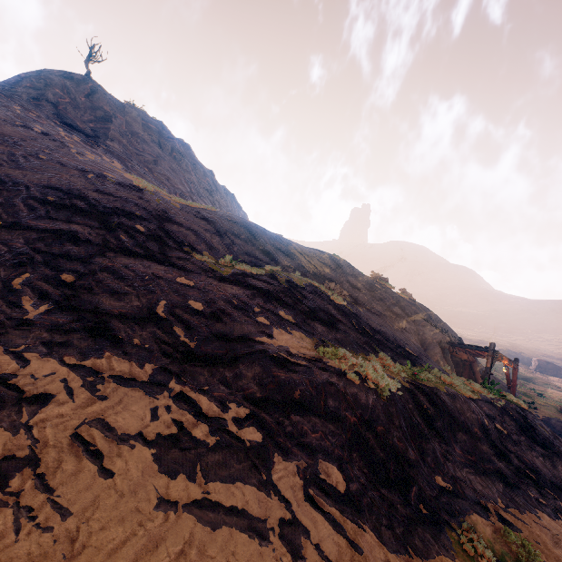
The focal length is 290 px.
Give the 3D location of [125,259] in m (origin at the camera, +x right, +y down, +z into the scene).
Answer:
(-4.36, -0.60, 8.10)

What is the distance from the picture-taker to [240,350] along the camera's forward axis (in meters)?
6.07

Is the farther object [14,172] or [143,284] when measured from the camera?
[14,172]

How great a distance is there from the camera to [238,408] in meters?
4.77

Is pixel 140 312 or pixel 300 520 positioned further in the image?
pixel 140 312

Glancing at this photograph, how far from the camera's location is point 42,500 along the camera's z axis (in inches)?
105

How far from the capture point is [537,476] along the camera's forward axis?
7228mm

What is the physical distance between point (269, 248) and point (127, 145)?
20.3 metres

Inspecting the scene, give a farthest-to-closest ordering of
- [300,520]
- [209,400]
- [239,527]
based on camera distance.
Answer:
[209,400], [300,520], [239,527]

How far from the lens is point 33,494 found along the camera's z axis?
2.70 metres

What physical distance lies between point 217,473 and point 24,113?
80.4 ft

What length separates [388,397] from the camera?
19.5ft

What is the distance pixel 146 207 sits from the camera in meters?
11.8

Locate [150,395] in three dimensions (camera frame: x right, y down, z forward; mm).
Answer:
(-1993, 1746, 4383)

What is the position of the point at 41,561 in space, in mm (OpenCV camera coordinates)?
(-1914, 2241, 2276)

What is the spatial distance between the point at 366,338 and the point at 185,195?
2141cm

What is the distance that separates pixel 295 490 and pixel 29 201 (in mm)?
11331

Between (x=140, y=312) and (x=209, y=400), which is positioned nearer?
(x=209, y=400)

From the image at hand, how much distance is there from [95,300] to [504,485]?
9781 mm

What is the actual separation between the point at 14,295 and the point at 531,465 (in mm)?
12716

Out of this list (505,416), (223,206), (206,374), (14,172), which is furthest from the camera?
(223,206)

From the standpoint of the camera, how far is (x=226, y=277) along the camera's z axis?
905 cm

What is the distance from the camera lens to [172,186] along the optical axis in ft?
82.4
